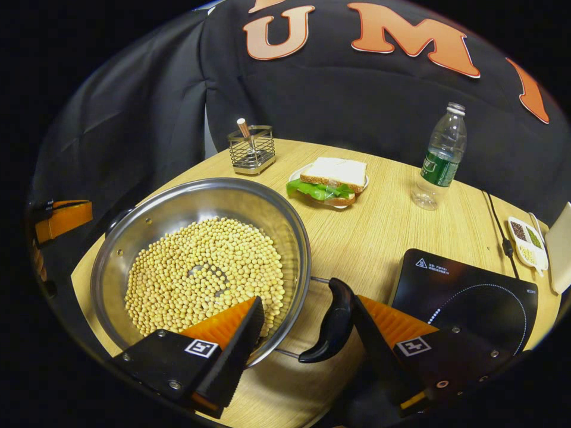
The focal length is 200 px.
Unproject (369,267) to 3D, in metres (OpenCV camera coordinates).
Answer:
(0.101, 0.072, 0.214)

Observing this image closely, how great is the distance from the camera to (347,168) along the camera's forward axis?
34.3 centimetres

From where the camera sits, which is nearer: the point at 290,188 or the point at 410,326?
the point at 410,326

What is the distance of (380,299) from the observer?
176 mm

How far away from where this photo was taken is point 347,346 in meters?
0.136

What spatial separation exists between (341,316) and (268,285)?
95mm

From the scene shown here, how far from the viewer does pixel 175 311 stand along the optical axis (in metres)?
0.164

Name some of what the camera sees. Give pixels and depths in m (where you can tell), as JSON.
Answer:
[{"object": "steel pot", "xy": [287, 220]}, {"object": "black handle", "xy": [333, 324], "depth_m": 0.102}, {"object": "small divided dish", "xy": [525, 241]}, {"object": "wire holder", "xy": [250, 148]}, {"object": "cable", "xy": [498, 223]}, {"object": "black induction cooktop", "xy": [471, 297]}]

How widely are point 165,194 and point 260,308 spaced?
0.730 feet

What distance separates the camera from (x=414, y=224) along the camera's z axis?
0.258 m

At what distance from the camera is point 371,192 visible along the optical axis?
0.337m

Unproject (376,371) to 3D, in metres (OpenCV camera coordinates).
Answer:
(0.044, 0.087, 0.057)

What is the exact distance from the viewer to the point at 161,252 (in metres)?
0.227

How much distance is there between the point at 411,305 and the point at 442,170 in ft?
0.762

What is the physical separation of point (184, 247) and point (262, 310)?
0.540 ft

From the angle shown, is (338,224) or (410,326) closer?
(410,326)

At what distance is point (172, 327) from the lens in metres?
0.147
